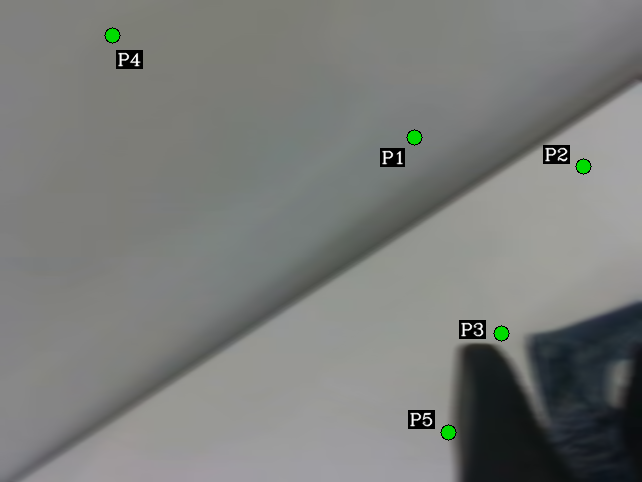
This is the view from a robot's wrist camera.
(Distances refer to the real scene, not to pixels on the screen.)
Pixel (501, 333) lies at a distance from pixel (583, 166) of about 15.3 centimeters.
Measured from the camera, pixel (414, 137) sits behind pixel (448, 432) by 8.0 centimeters.
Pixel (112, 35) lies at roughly 34.3 centimeters from the camera.
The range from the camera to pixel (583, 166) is 49.5 centimeters.
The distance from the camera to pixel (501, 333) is 45.7 centimeters.
